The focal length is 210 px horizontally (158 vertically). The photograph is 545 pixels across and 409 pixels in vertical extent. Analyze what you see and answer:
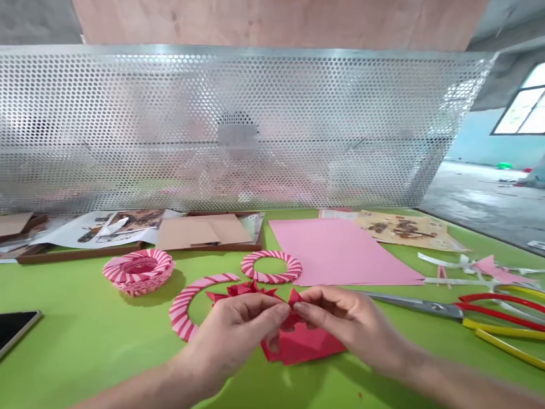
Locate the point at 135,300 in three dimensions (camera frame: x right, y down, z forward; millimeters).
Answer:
(-203, 190, 273)

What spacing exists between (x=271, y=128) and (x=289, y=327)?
1.10 m

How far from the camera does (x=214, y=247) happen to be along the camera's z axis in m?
0.40

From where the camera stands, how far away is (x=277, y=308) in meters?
0.19

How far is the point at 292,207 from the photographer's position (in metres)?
0.73

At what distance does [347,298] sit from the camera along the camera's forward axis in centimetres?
20.7

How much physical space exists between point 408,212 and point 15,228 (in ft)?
3.48

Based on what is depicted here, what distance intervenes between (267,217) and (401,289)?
36.7 cm

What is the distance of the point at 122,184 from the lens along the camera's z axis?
81.9cm

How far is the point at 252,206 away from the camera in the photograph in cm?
72.4

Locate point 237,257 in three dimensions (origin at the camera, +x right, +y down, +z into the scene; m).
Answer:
(-0.071, 0.144, 0.411)

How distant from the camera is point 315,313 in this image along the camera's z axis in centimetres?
19.4

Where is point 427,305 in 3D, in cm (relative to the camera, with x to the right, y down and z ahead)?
(20.9, 18.4, 30.8)

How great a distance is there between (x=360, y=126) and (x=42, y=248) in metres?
1.32

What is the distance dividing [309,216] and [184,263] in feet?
1.29

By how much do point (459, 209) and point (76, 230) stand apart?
3.66 metres

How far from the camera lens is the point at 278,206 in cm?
73.3

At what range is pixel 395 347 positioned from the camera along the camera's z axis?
0.17 meters
